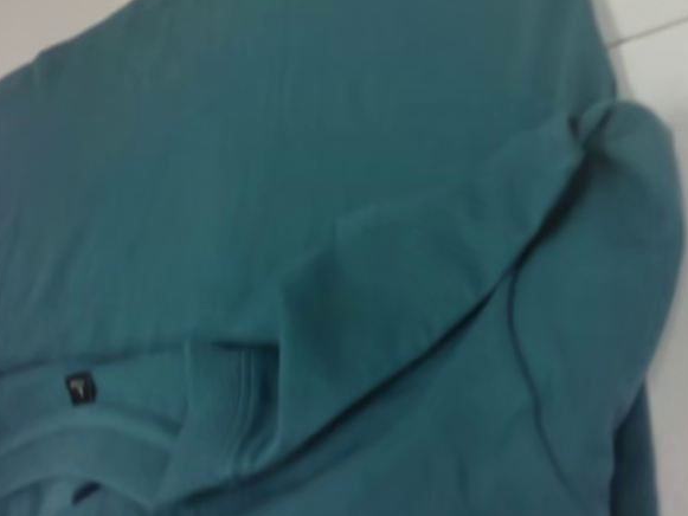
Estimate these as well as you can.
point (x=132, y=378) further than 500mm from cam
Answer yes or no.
no
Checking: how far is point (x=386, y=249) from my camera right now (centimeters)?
28.7cm
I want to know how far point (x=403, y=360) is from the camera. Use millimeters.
257mm
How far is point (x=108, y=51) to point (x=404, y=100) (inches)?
10.0in
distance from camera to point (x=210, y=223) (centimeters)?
35.1cm
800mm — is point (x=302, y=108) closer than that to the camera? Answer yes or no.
yes
